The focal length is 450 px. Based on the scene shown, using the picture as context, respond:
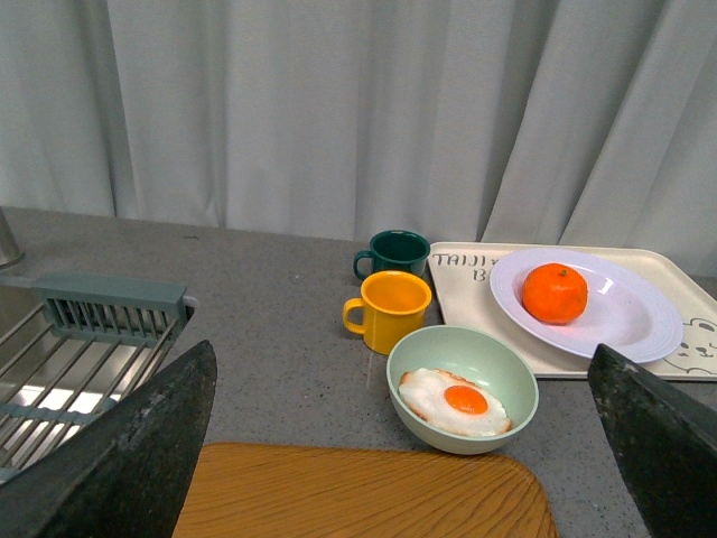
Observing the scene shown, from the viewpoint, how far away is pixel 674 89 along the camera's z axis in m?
0.53

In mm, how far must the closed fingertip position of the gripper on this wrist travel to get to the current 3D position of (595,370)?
42

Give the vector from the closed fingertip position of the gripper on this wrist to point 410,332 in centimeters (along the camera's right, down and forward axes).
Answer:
(4.5, 4.1, 37.0)

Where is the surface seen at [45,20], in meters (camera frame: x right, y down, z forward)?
(-0.398, -0.324, 0.565)

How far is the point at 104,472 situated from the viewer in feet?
0.20

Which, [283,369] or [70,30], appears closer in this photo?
[283,369]

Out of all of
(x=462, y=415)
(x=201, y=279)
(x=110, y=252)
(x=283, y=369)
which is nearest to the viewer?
(x=462, y=415)

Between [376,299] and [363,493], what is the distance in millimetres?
211

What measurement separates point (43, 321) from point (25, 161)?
274 mm

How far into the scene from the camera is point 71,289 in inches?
22.21

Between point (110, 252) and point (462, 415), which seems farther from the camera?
point (110, 252)

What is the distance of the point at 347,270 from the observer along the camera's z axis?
2.098 ft

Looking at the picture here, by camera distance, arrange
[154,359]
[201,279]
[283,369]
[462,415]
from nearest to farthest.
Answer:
[462,415] < [283,369] < [154,359] < [201,279]

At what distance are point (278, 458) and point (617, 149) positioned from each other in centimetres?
55.4

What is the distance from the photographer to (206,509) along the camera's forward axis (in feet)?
1.07

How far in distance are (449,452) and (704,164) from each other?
53.2 centimetres

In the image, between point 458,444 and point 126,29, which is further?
point 126,29

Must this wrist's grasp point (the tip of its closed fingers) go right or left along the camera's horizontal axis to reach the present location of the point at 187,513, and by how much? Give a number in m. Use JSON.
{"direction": "left", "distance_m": 0.134}

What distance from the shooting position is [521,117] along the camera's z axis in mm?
581

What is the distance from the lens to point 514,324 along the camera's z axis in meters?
0.55

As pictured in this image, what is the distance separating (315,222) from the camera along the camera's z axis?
2.280 ft

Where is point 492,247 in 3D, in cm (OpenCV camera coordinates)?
(20.4, -4.3, 67.8)

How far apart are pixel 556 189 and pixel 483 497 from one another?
1.477ft

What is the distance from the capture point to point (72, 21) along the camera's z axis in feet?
1.88

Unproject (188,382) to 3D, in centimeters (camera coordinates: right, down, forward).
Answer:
(-3.1, 2.0, 8.3)

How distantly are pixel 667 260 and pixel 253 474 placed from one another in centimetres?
65.6

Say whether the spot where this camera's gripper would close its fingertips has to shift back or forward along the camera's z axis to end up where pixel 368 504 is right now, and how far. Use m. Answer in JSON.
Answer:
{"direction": "forward", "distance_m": 0.233}
